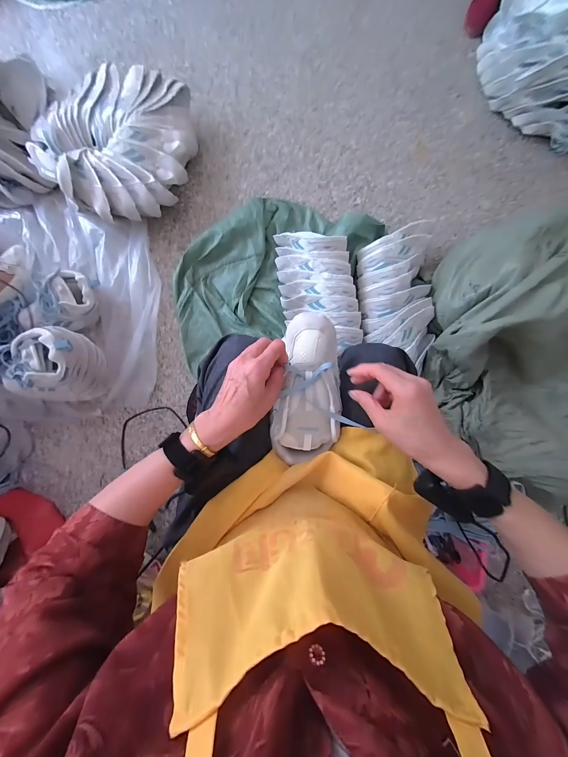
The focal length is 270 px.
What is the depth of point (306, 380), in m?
0.38
